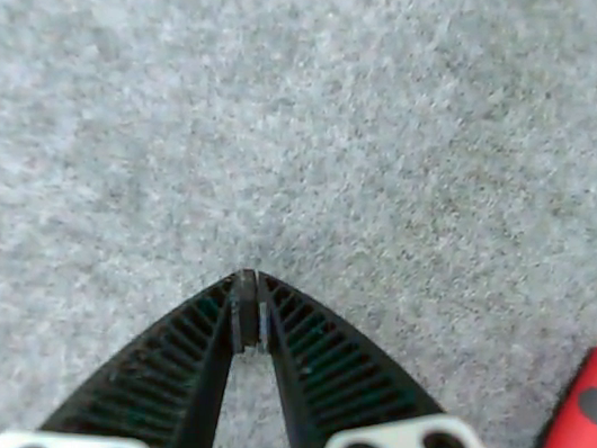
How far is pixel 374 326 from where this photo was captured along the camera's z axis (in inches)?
5.79

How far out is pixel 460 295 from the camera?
0.151 metres

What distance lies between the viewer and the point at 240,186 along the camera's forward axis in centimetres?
13.3

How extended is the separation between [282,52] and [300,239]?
49mm

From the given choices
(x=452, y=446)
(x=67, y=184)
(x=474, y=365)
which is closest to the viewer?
(x=452, y=446)

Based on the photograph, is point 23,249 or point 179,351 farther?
point 23,249

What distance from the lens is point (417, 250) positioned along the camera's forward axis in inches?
5.74

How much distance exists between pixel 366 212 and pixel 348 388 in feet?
0.202

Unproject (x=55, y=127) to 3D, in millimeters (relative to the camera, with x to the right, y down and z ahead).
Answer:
(-59, -23, 122)

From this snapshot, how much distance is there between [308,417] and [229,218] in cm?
6.3

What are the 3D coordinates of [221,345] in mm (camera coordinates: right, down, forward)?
(-16, 26, 109)

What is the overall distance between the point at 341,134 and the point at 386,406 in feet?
0.242

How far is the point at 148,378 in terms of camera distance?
89mm

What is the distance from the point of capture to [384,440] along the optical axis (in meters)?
0.075

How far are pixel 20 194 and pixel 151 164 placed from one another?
32 millimetres

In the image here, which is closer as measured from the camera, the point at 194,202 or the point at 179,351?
the point at 179,351

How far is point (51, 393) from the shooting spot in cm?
13.2

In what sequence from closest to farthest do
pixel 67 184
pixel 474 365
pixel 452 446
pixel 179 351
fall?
pixel 452 446, pixel 179 351, pixel 67 184, pixel 474 365

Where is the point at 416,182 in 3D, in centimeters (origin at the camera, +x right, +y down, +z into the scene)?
(3.2, -1.1, 14.2)

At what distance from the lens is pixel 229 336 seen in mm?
117

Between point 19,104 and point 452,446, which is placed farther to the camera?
point 19,104

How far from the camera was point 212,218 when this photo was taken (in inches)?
5.23

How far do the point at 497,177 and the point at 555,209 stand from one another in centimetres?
2.1
